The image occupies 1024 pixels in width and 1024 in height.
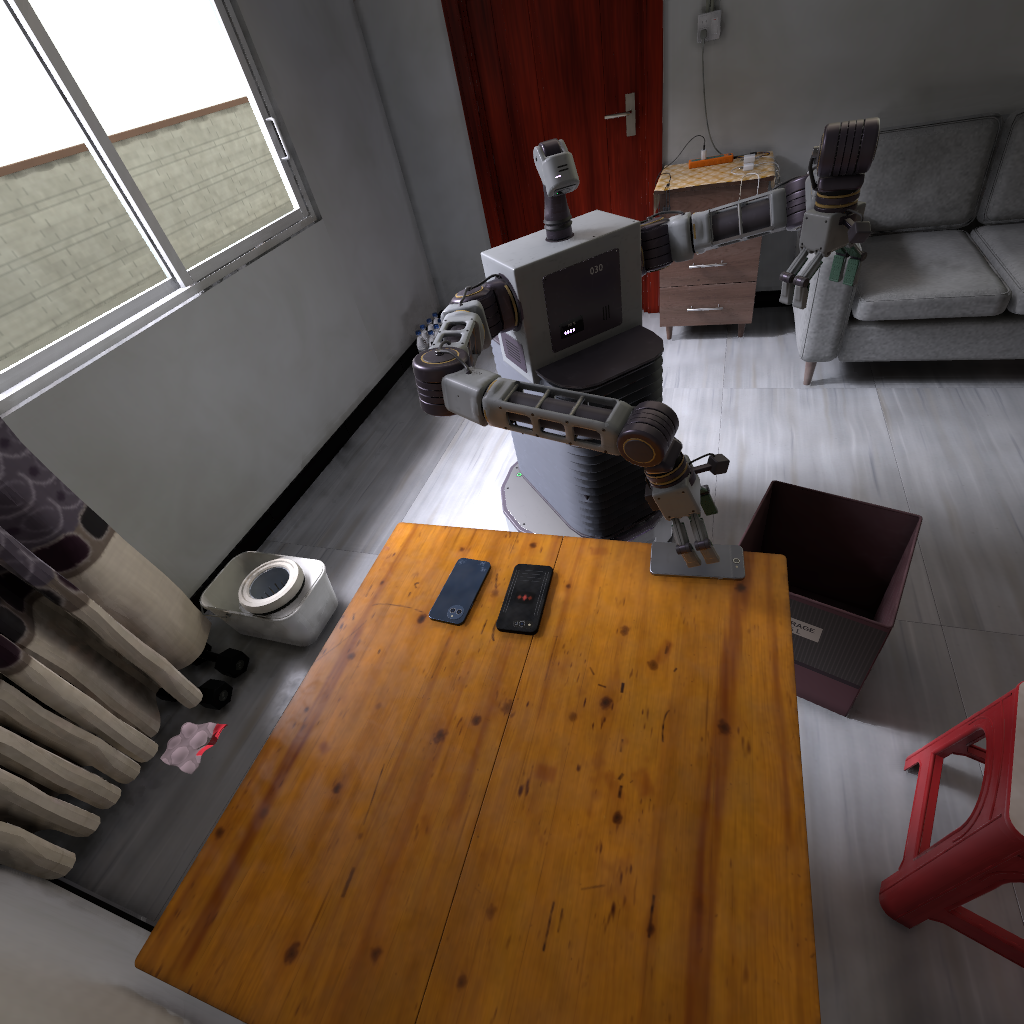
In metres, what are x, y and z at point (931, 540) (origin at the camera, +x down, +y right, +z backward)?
(0.090, 1.330, -1.684)

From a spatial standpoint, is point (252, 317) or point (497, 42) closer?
point (252, 317)

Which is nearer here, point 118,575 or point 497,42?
point 118,575

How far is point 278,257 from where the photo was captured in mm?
2277

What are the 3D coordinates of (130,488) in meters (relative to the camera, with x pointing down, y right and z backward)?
(-0.078, -1.273, -1.772)

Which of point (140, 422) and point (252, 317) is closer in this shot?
point (140, 422)

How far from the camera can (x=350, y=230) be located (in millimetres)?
2694

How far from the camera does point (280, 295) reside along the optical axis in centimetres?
230.4

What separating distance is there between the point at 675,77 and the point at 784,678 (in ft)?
9.14

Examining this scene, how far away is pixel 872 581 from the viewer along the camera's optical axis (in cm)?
147.2

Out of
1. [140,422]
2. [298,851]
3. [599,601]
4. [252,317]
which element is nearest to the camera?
[298,851]

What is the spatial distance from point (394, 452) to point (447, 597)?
1.76m

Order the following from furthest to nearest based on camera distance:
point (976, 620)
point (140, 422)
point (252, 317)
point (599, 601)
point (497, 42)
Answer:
point (497, 42) > point (252, 317) > point (140, 422) > point (976, 620) > point (599, 601)

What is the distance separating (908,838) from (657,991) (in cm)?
84.2

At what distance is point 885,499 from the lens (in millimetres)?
1837

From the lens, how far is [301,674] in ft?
5.81

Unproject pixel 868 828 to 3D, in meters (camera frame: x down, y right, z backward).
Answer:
(0.704, 0.793, -1.181)

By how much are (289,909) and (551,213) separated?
134.6 centimetres

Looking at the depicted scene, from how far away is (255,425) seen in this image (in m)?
2.23

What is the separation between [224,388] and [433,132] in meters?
1.90

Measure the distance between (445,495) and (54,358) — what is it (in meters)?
1.36

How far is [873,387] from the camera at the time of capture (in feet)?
7.51

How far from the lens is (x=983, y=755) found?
3.646 ft
